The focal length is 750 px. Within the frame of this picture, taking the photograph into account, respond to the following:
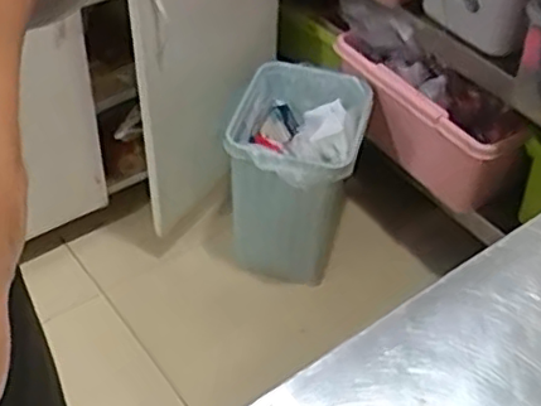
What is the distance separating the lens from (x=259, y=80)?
139.8cm

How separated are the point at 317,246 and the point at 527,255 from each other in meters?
0.913

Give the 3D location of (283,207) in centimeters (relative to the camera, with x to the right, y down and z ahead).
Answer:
(2.2, 0.8, 130.6)

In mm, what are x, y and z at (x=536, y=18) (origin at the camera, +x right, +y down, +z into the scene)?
(379, -263, 1071)

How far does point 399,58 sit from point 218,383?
67.4 cm

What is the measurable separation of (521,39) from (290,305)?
2.018ft

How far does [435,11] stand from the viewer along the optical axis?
1.299 meters

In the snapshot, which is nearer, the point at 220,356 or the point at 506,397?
the point at 506,397

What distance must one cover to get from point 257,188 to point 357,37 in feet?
1.204

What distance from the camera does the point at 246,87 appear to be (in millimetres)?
1380

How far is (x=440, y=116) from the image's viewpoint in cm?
127.2

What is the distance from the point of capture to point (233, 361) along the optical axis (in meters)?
1.333

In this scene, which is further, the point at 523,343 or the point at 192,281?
the point at 192,281

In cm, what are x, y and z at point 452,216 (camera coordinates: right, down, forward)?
(33.5, 2.4, 138.8)

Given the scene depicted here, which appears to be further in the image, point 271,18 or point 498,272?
point 271,18

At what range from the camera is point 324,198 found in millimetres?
1211

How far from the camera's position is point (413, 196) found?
1.444 m

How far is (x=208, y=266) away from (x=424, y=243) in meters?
0.421

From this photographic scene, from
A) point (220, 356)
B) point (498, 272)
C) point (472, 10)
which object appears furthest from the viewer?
point (220, 356)

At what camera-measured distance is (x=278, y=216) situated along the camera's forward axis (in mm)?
1335

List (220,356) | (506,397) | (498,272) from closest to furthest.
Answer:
(506,397) < (498,272) < (220,356)

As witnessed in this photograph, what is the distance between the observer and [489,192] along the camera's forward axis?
131.2cm

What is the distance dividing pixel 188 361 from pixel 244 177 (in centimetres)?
34.0
